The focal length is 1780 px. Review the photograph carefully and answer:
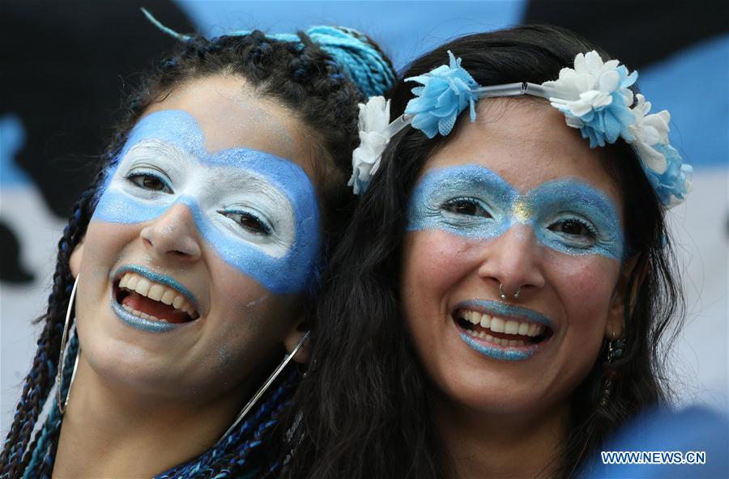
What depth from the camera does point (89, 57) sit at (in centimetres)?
807

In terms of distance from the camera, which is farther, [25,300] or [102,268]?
[25,300]

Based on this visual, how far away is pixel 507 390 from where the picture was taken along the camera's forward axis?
4891mm

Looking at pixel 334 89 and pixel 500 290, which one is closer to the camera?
pixel 500 290

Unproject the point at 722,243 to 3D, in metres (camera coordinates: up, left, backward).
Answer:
(-0.02, -1.39, -6.93)

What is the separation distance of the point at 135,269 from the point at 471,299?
0.99 meters

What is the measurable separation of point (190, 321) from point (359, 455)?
0.64 metres

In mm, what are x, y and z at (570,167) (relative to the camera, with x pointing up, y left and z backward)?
(201, -577, -4992)

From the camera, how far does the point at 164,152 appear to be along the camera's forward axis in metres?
5.37

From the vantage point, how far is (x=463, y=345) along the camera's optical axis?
4.94 metres

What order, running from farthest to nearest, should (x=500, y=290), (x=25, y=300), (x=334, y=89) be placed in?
(x=25, y=300) → (x=334, y=89) → (x=500, y=290)

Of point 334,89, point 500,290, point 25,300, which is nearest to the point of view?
point 500,290

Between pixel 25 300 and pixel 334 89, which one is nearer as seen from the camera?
pixel 334 89

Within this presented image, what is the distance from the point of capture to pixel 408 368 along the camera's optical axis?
516 centimetres

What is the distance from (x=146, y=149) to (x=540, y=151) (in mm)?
1257

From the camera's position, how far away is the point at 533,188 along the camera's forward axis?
16.1 ft

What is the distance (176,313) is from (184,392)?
23 cm

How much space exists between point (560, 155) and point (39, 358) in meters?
2.03

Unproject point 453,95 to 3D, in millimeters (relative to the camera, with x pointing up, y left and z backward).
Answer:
(412, -254, -5109)

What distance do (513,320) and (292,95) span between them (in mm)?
1213

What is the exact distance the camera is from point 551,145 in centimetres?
500

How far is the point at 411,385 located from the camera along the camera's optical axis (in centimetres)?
516

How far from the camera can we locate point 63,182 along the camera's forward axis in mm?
8234
